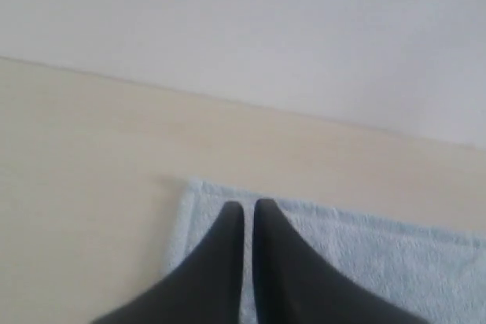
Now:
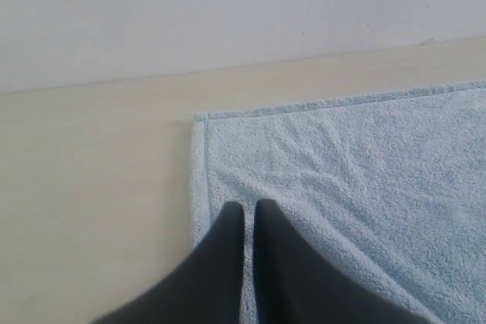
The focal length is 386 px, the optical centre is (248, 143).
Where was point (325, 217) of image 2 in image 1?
out of view
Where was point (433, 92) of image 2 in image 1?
[456, 241]
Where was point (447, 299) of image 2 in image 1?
out of view
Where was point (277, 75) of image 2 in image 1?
[294, 144]
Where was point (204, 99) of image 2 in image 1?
[205, 152]
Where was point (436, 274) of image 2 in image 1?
out of view
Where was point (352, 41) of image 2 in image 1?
[390, 129]
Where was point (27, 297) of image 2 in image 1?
out of view
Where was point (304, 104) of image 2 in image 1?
[313, 209]
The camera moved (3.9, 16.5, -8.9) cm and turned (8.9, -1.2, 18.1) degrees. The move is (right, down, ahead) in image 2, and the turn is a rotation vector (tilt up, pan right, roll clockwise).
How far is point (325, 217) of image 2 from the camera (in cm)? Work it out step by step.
Match in image 1: out of view, so can't triangulate
Depth ≈ 35.4 cm
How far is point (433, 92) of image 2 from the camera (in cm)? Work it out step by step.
Match in image 1: (456, 241)
Lens distortion: small
Without the rotation = (456, 241) rotated by (-8.9, 1.2, -18.1) degrees = (506, 232)
Shift in y = 232 − 92 = 140 px
Pixels from centre = 232 − 143 = 89 px
Depth = (focal length × move down − pixels from centre × move ahead) / shift = (386 × 16.5 − 89 × (-8.9)) / 140 = (6369 − (-792.1)) / 140 = 7161.1 / 140 = 51.2 cm
